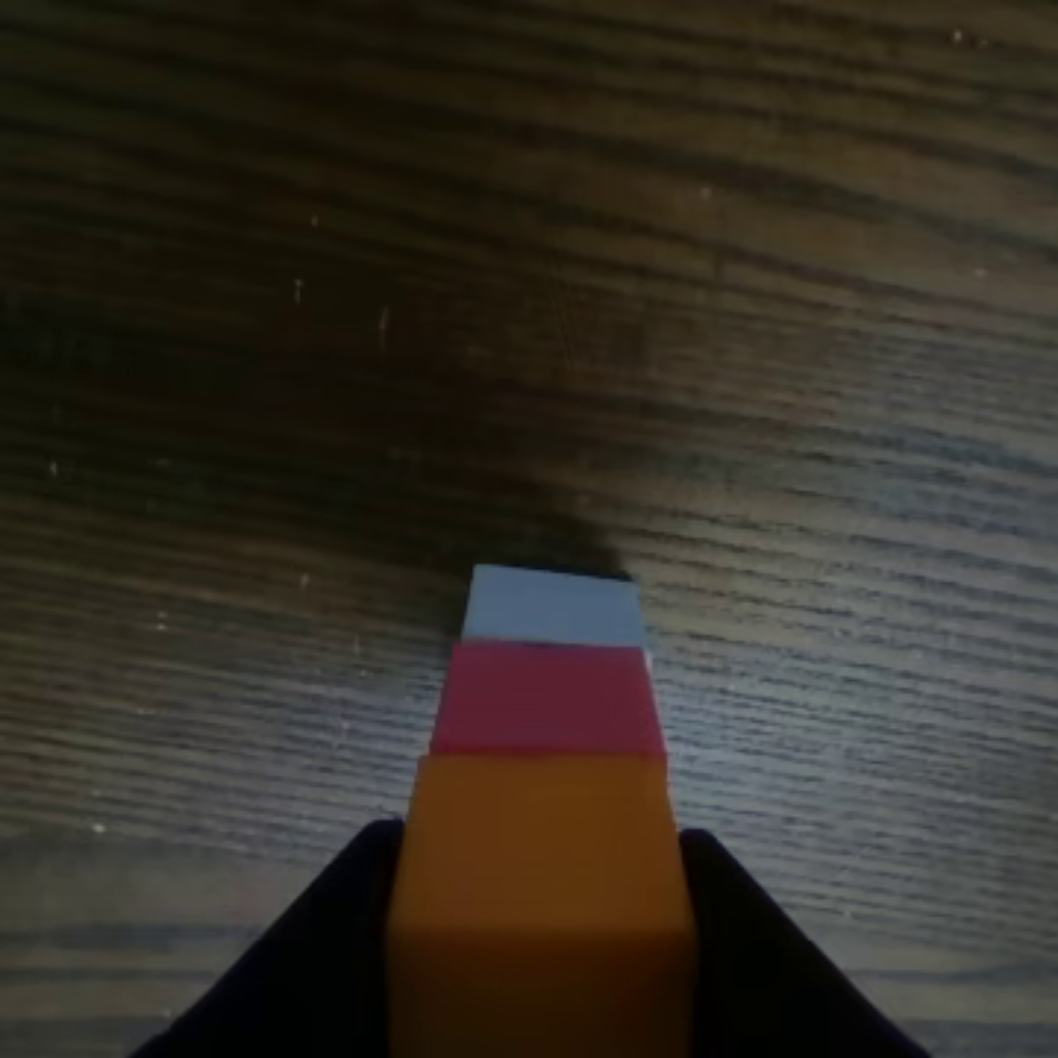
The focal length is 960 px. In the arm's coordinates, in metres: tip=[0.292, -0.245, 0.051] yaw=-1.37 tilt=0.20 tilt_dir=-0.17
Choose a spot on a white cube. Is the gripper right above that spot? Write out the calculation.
White cube: at (559, 606)
Where the gripper would land: (528, 883)
Gap right in the picture ≈ 0.006 m
Gap up in the picture ≈ 0.012 m
Picture right, in the arm's axes = (cos(yaw), sin(yaw)) = (cos(-1.37), sin(-1.37)) = (0.199, -0.980)
Picture up, in the arm's axes = (-sin(yaw), cos(yaw)) = (0.980, 0.199)
Move = gap right × picture right + gap up × picture up = 0.006 × (0.199, -0.980) + 0.012 × (0.980, 0.199) = (0.013, -0.003) m
New position = tip + move = (0.292, -0.245) + (0.013, -0.003) = (0.305, -0.248) m
Length of the move = √(0.013² + (-0.003)²) = 0.013 m
Lined up (within 0.02 m)? 0.013 < 0.02, so yes
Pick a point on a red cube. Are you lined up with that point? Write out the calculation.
Red cube: at (548, 706)
Where the gripper would land: (528, 883)
Gap right in the picture ≈ 0.002 m
Gap up in the picture ≈ 0.012 m
Picture right, in the arm's axes = (cos(yaw), sin(yaw)) = (cos(-1.37), sin(-1.37)) = (0.199, -0.980)
Picture up, in the arm's axes = (-sin(yaw), cos(yaw)) = (0.980, 0.199)
Move = gap right × picture right + gap up × picture up = 0.002 × (0.199, -0.980) + 0.012 × (0.980, 0.199) = (0.012, 0.000) m
New position = tip + move = (0.292, -0.245) + (0.012, 0.000) = (0.304, -0.245) m
Length of the move = √(0.012² + 0.000²) = 0.012 m
Lined up (within 0.02 m)? 0.012 < 0.02, so yes
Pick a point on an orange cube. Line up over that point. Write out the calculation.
Orange cube: at (533, 900)
Where the gripper would land: (528, 883)
Gap right in the picture ≈ 0.000 m
Gap up in the picture ≈ 0.011 m
Picture right, in the arm's axes = (cos(yaw), sin(yaw)) = (cos(-1.37), sin(-1.37)) = (0.199, -0.980)
Picture up, in the arm's axes = (-sin(yaw), cos(yaw)) = (0.980, 0.199)
Move = gap right × picture right + gap up × picture up = 0.000 × (0.199, -0.980) + 0.011 × (0.980, 0.199) = (0.011, 0.002) m
New position = tip + move = (0.292, -0.245) + (0.011, 0.002) = (0.303, -0.243) m
Length of the move = √(0.011² + 0.002²) = 0.011 m
Lined up to begin with (within 0.02 m)? 0.011 < 0.02, so yes
